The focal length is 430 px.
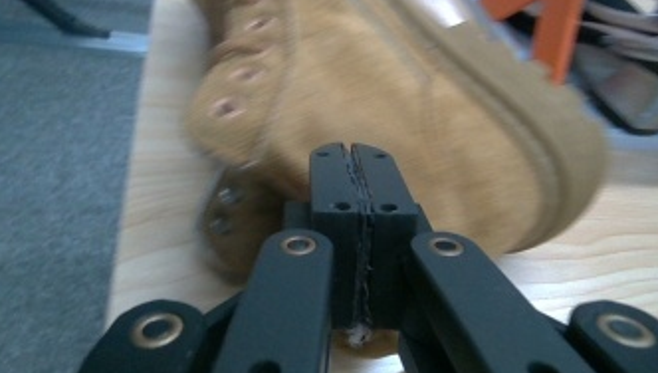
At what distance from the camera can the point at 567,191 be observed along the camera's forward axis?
17.1 cm

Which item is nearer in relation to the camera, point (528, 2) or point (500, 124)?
point (500, 124)

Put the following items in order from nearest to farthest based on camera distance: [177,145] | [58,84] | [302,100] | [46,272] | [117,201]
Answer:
[302,100]
[177,145]
[46,272]
[117,201]
[58,84]

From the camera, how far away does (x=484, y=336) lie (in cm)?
5.7

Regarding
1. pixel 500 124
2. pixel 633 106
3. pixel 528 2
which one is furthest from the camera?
pixel 528 2

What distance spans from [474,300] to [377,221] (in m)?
0.03

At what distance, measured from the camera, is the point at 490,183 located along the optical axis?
0.16 meters

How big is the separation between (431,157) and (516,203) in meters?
0.04

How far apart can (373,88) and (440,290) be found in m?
0.11

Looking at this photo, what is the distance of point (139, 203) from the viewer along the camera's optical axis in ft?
0.65

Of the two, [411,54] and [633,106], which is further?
[633,106]

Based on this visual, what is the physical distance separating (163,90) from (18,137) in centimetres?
87.7

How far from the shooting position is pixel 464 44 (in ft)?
0.60

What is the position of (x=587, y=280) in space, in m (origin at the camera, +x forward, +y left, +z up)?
(0.241, -0.144, -0.052)

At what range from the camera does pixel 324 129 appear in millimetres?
145

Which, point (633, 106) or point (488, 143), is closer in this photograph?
point (488, 143)

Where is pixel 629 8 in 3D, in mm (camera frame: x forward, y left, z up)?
(463, -320, 189)

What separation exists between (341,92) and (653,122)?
28.5cm

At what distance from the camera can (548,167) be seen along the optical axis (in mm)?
166

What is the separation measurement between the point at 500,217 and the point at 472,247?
0.09m

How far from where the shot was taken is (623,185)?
0.30 metres

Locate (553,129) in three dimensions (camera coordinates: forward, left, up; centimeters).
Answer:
(16.8, -8.7, 2.2)

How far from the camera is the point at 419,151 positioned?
0.16 m
